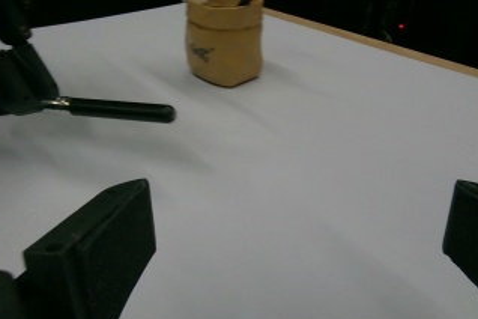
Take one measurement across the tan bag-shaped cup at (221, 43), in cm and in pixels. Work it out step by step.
Physical span ≈ 7.5 cm
Edge pixels: (187, 43), (260, 43)
Apparent span = 260 − 187 = 73 px
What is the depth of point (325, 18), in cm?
141.8
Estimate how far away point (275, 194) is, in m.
0.218
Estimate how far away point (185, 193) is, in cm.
21.7
